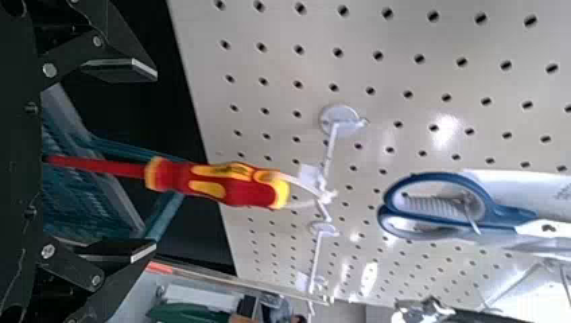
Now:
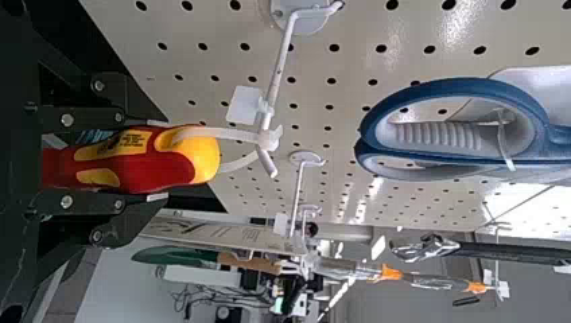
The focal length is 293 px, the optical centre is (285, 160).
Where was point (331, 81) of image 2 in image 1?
[353, 168]
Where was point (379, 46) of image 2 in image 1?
[388, 148]
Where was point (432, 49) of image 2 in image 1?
[424, 153]
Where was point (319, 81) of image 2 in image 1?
[345, 167]
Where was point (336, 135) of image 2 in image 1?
[350, 211]
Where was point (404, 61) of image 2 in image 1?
[405, 159]
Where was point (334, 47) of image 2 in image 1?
[358, 146]
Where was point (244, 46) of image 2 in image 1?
[296, 139]
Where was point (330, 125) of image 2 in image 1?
[347, 202]
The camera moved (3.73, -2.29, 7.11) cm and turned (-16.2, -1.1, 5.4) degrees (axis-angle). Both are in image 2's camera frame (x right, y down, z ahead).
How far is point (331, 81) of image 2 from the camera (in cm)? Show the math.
In image 1: (353, 168)
Lens distortion: small
With the camera's turn undone = (353, 168) rotated by (16.2, 1.1, -5.4) degrees = (358, 76)
Parallax in x = 358 − 331 = 27 px
Pixels from centre = 358 − 285 = 73 px
Depth = (focal length × move right − pixels from centre × move ahead) ÷ parallax = (293 × 3.73 − 73 × 7.11) ÷ 27 = (1092.89 − 519.03) ÷ 27 = 573.86 ÷ 27 = 21.3 cm
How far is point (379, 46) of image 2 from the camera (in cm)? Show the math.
In image 1: (388, 148)
Lens distortion: small
With the camera's turn undone = (388, 148) rotated by (16.2, 1.1, -5.4) degrees = (395, 51)
Parallax in x = 395 − 379 = 16 px
Pixels from centre = 395 − 285 = 110 px
Depth = (focal length × move right − pixels from centre × move ahead) ÷ parallax = (293 × 3.73 − 110 × 7.11) ÷ 16 = (1092.89 − 782.1) ÷ 16 = 310.79 ÷ 16 = 19.4 cm
